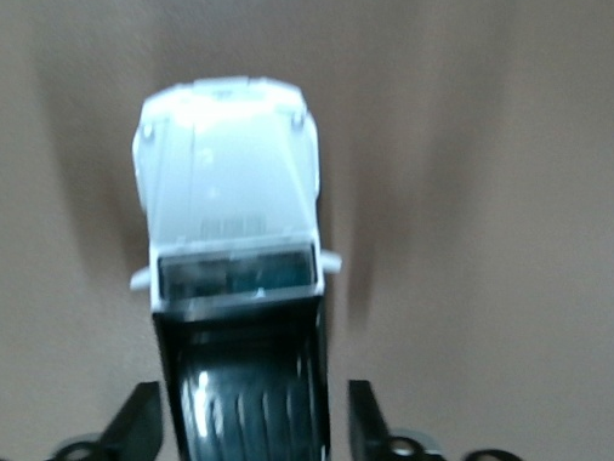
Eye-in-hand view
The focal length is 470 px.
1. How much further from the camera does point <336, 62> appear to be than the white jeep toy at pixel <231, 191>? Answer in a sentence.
In this image, point <336, 62> is behind the white jeep toy at pixel <231, 191> by roughly 20 mm.
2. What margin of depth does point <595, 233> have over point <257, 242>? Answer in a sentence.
The depth gap between point <257, 242> and the farther point <595, 233> is 50 mm.
